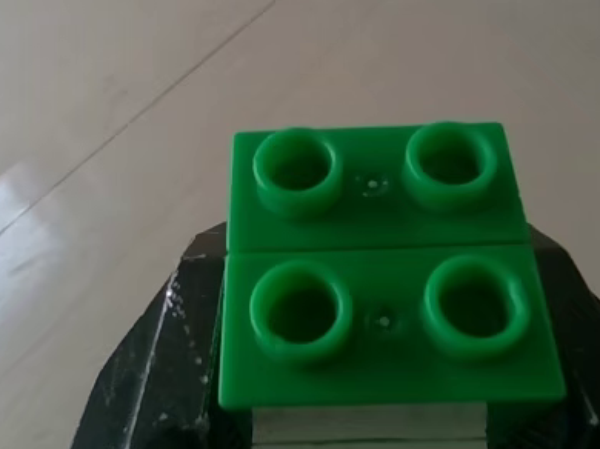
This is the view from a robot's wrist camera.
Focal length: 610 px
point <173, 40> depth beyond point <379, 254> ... 0.17 m
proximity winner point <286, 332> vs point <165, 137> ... point <286, 332>
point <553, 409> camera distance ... 0.06 m
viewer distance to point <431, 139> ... 0.07 m
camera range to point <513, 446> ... 0.07 m
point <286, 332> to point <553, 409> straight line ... 0.03 m
